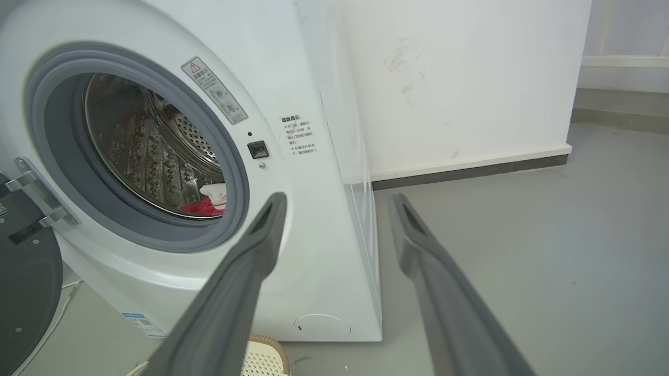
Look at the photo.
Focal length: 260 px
Give me the range from the camera to the point at x=135, y=144. I need it in mm. The point at x=135, y=144 appears at a camera distance of 644mm.
Is the gap between the camera and the point at x=577, y=129 smaller than 500mm? True or false? False
If I'm looking through this camera, how far away is the point at x=435, y=79 in mm? The z-distance from the camera to the point at x=435, y=79 is 788mm.
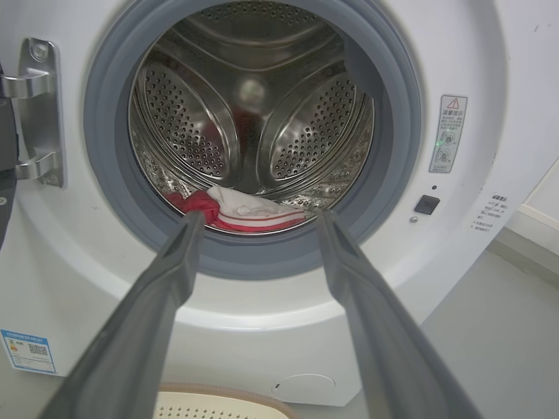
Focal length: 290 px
Give me the range from the camera to the point at x=84, y=327. I need it in mm. The point at x=84, y=327 appears at a camera distance of 393mm.
Is the gap between the camera and the point at x=216, y=345 smaller than 800mm? True or false? True
If I'm looking through this camera, how far away is the point at x=482, y=321 in mm? The z-distance from the camera to the point at x=482, y=321 is 951mm.
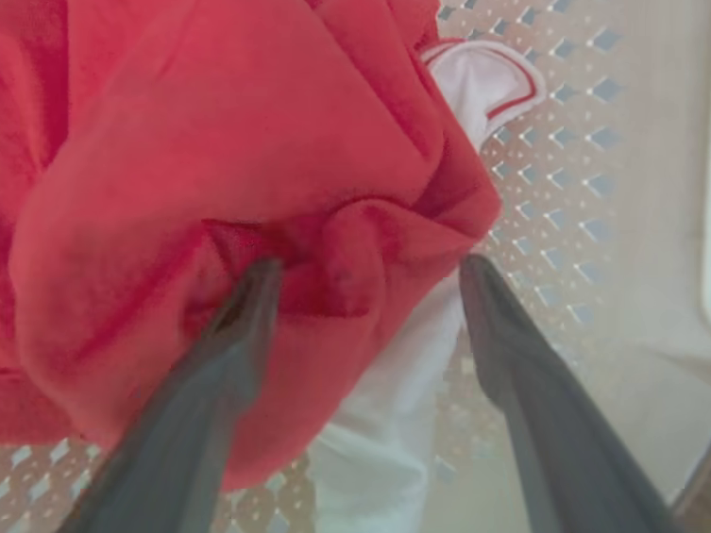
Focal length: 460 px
Give me the range from the camera to the point at x=649, y=408. I need it in mm. The point at x=649, y=408 appears at a camera distance of 117mm.
Is the gap between the camera and the point at x=513, y=104 smaller than 300mm? True or false? True
If I'm looking through this camera, how far away is the point at x=537, y=194 in mm? The z-distance from the camera to the point at x=537, y=194 is 163mm.
